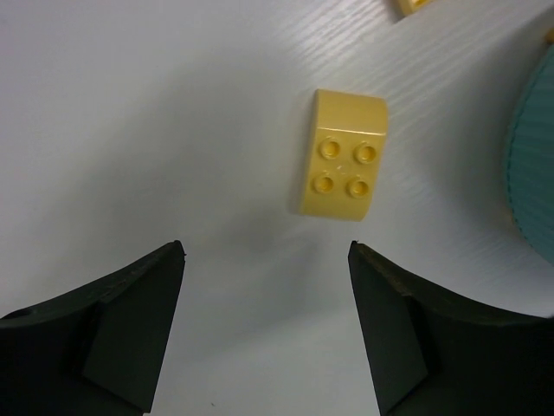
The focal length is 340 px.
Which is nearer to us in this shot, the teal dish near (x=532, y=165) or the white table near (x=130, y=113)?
That's the teal dish.
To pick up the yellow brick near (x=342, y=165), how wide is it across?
Somewhere near 3.2 cm.
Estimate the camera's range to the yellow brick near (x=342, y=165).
Roughly 15.1 cm from the viewpoint.
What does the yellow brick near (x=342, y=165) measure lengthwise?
Estimated 5.7 cm.
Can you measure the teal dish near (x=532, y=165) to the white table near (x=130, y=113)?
Approximately 17.6 cm.
